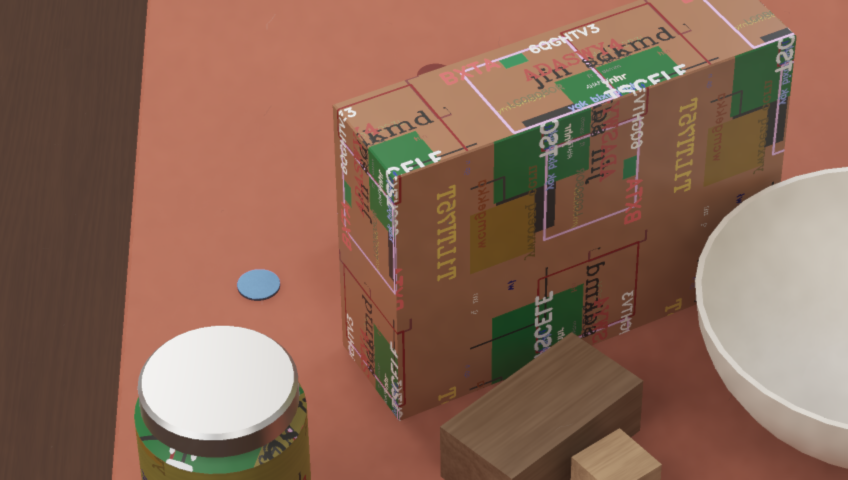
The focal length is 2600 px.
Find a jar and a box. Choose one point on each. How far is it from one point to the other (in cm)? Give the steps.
Jar: pixel (221, 409), depth ≈ 113.6 cm
Box: pixel (549, 189), depth ≈ 124.5 cm
Gap across the image ≈ 17.8 cm
Depth gap = 124.5 − 113.6 = 10.9 cm
Distance = √(gap across the image² + depth gap²) = √(17.8² + 10.9²) = 20.9 cm
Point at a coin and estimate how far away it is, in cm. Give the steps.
Pixel: (258, 285)
Opposite edges: (237, 285), (279, 285)
Size in pixels = 279 − 237 = 42 px
Physical size ≈ 2.2 cm
Depth = focal length × physical size ÷ size in pixels = 2600 × 2.2 ÷ 42 = 136.2 cm
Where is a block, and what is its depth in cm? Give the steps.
Pixel: (542, 417)
Opposite edges: (506, 379), (570, 469)
Size in pixels = √((570 − 506)² + (469 − 379)²) = 110 px
Physical size ≈ 5.4 cm
Depth = focal length × physical size ÷ size in pixels = 2600 × 5.4 ÷ 110 = 127.6 cm
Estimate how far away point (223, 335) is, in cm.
117.1
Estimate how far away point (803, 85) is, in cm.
149.2
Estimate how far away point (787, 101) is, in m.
1.292
